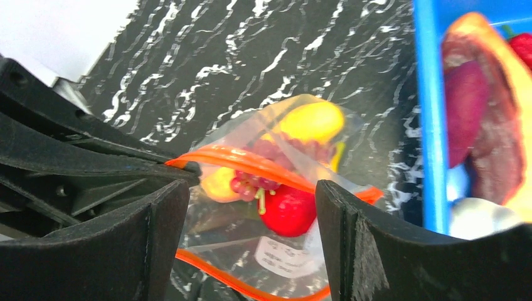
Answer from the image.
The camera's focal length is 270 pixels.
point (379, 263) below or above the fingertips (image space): Below
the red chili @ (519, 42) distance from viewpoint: 29.5 cm
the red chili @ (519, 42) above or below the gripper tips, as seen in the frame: Above
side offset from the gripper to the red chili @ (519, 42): Right: 28.9 cm
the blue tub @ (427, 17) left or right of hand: Right
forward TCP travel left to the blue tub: 16.2 cm
